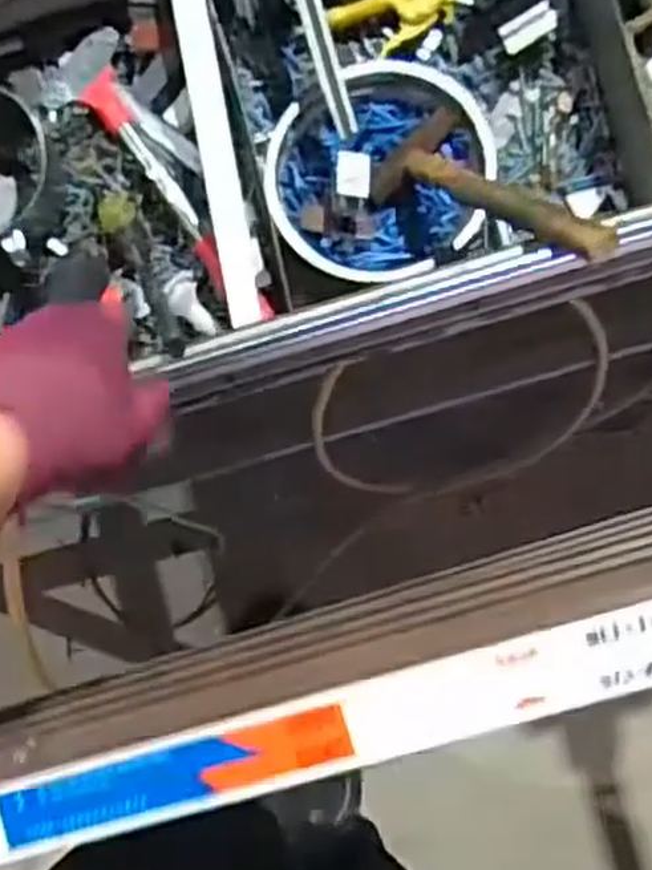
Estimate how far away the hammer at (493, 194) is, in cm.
77.1
